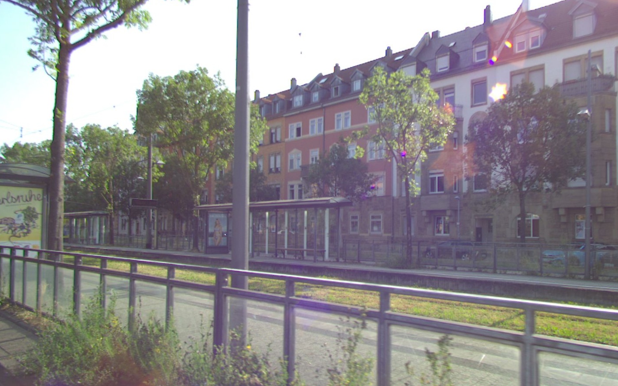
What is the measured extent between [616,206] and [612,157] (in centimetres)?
325

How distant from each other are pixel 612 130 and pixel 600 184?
3647 millimetres

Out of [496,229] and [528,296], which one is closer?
[528,296]

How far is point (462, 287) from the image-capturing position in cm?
1136

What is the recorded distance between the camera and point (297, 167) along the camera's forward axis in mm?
50259

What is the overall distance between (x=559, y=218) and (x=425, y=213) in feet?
34.0

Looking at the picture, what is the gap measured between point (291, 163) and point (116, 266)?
32937mm

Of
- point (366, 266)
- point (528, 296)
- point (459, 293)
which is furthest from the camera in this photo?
point (366, 266)

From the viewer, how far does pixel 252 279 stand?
14.2m

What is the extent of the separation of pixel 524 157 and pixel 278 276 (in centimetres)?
1902

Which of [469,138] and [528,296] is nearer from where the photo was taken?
[528,296]

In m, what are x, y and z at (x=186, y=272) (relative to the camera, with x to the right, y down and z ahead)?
(-4.62, 2.93, 16.57)

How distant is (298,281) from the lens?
13.6 meters

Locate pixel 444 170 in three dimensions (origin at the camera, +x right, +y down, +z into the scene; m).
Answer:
(11.30, -1.85, 35.72)

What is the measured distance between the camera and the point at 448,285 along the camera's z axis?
1165 centimetres

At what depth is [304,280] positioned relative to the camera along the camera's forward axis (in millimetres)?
13915

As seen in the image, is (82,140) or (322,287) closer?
(322,287)

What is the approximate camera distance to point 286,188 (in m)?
50.9

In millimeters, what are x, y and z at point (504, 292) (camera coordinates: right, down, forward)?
(4913, 2440, 10552)

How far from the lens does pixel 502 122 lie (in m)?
22.5

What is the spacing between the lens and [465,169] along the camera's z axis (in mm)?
24238

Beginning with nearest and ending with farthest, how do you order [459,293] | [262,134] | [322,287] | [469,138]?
[459,293] < [322,287] < [469,138] < [262,134]

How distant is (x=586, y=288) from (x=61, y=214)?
35.3 ft
